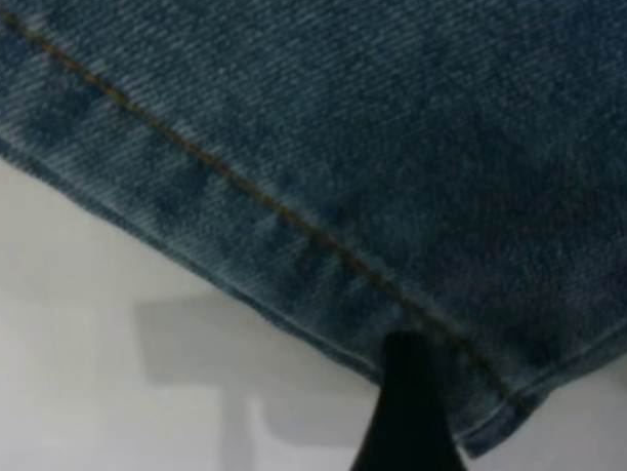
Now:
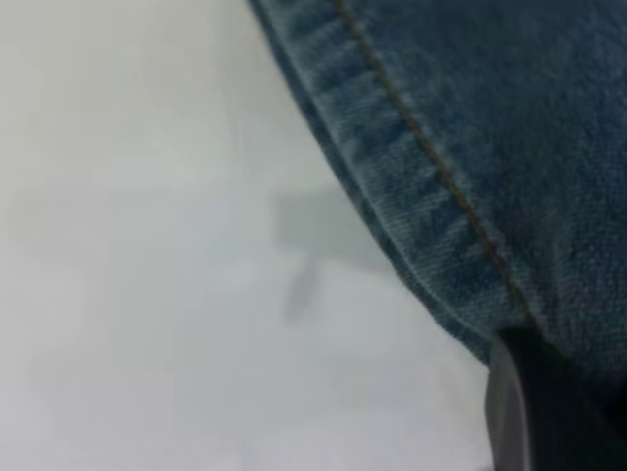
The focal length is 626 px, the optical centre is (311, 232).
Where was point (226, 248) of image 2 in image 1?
[78, 453]
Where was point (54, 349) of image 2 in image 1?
out of view
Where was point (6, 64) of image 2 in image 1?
out of view
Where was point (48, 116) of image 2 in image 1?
out of view
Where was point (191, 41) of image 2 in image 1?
out of view
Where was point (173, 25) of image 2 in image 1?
out of view
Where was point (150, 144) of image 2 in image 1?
out of view
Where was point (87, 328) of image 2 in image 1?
out of view
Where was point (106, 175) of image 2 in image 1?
out of view
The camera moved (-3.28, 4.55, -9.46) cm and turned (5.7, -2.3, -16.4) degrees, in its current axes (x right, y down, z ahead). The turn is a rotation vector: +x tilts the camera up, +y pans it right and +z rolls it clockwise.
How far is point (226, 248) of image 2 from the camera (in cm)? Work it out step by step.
Match in image 1: (78, 453)
Lens distortion: small
With the camera's turn undone = (78, 453) rotated by (-5.7, 2.3, 16.4) degrees = (36, 447)
Disparity in y = 447 - 248 = 199 px
Pixels from centre = 447 - 232 = 215 px
Depth = (focal length · move down - pixels from centre · move ahead) / disparity = (626 · 4.55 - 215 · (-9.46)) / 199 = (2848.3 - (-2033.9)) / 199 = 4882.2 / 199 = 24.5 cm
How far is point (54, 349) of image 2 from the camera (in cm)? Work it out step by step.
Match in image 1: out of view, so can't triangulate
Depth ≈ 28.2 cm
